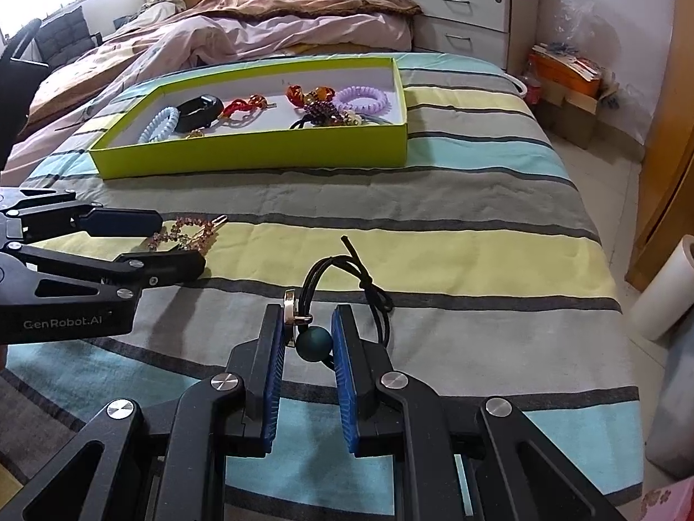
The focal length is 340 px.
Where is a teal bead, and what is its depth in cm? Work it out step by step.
Pixel: (315, 342)
Opposite edges: (304, 329), (324, 358)
Size in pixels = sqrt((324 - 304)^2 + (358 - 329)^2) = 35 px
Actual size ≈ 1.3 cm
Depth = focal length * actual size / size in pixels = 340 * 1.3 / 35 = 12.6 cm
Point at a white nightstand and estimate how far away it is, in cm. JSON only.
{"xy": [481, 19], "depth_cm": 85.9}
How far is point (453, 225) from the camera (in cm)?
18.3
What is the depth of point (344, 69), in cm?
32.5
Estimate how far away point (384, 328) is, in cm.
14.8
